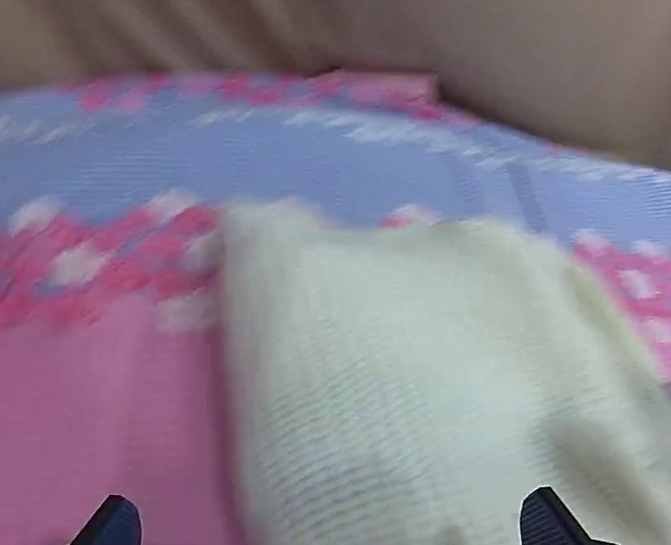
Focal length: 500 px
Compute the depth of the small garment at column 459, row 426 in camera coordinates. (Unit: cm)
roughly 20.7 centimeters
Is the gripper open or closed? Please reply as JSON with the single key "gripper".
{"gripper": "open"}
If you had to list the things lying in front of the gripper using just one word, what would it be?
Fabrics
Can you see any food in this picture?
No, none.
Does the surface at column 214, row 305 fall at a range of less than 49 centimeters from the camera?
yes
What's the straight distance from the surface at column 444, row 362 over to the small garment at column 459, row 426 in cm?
roughly 3.5 centimeters
